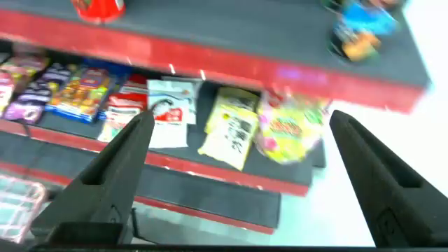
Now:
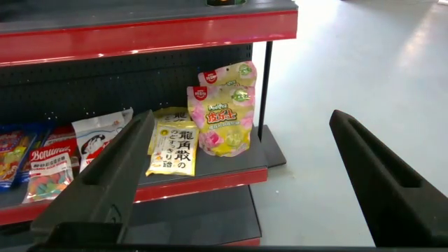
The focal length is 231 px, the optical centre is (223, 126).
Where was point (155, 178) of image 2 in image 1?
[206, 159]
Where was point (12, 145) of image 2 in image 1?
[97, 83]
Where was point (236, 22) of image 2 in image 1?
[352, 85]
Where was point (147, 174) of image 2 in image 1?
[199, 153]
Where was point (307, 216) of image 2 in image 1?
[326, 227]
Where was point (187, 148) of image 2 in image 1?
[242, 140]
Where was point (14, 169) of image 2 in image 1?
[96, 106]
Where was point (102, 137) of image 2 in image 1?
[170, 103]
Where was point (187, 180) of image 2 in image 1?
[232, 171]
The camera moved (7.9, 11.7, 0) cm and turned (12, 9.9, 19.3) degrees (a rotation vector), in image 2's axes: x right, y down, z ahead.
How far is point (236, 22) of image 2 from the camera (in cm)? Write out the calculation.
Same point in image 1: (352, 85)
Lens distortion: small
With the camera's turn undone = (352, 85) rotated by (-12, -9.9, -19.3) degrees = (291, 104)
Parallax in y = 104 - 22 = 82 px
Pixels from centre = 104 - 126 = -22 px
Depth = (focal length × move down - pixels from centre × move ahead) / parallax = (231 × 11.7 - (-22) × 0) / 82 = (2702.7 - 0) / 82 = 2702.7 / 82 = 33.0 cm
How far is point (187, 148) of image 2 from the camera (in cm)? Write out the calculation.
Same point in image 1: (242, 140)
Lens distortion: small
With the camera's turn undone = (242, 140) rotated by (-12, -9.9, -19.3) degrees = (215, 188)
Parallax in y = 188 - 148 = 40 px
Pixels from centre = 188 - 126 = 62 px
Depth = (focal length × move down - pixels from centre × move ahead) / parallax = (231 × 11.7 - 62 × 0) / 40 = (2702.7 - 0) / 40 = 2702.7 / 40 = 67.6 cm
